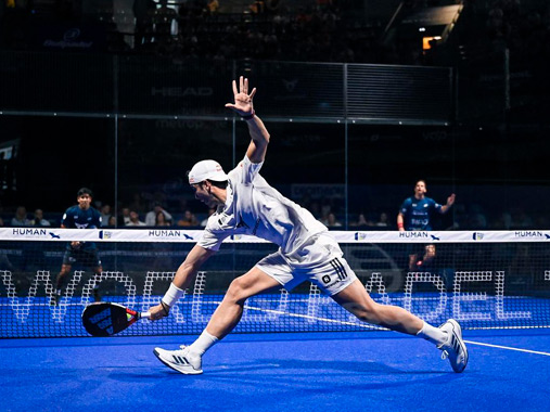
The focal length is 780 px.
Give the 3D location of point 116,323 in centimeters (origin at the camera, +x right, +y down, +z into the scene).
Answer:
(-129, 96, 636)

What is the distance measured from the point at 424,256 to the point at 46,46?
8166 mm

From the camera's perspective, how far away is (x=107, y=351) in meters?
7.16

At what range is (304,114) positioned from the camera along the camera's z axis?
14474 mm

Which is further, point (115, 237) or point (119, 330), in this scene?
point (115, 237)

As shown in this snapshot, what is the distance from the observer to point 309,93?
14.4 metres

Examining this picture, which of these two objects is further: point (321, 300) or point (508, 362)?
point (321, 300)

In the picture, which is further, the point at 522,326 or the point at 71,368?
the point at 522,326

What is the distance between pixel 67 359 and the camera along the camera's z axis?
674cm

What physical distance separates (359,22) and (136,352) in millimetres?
13247

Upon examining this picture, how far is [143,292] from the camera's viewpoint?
13.4 m

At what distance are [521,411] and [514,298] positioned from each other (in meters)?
7.84

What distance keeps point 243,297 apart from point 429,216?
25.5 feet

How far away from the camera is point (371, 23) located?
1855cm

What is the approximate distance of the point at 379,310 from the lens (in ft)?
18.5

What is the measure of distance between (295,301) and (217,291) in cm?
191

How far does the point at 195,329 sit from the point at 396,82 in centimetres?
748

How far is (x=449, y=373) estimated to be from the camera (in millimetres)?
5944

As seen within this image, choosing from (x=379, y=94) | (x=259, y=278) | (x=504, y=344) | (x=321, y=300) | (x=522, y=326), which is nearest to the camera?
(x=259, y=278)

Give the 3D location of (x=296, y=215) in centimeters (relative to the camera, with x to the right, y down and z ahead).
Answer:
(16, 7, 574)

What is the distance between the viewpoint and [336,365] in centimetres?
635

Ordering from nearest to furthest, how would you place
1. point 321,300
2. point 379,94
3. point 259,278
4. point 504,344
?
1. point 259,278
2. point 504,344
3. point 321,300
4. point 379,94

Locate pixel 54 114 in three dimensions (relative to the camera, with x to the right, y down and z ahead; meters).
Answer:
(-3.87, -1.61, 13.80)
